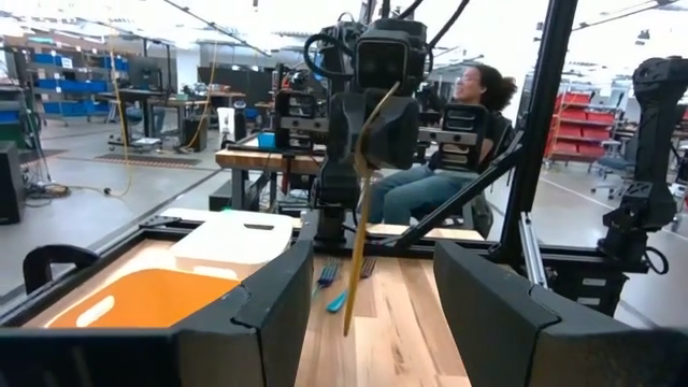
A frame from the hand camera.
The left/right displacement of the teal handle at 335,305 relative to the tool tip is 2.7 cm to the left.
From the end effector fingertips to the orange bin at 152,299 it is 41.4 cm.
The camera is separated from the teal handle at 335,305 by 51.4 cm.
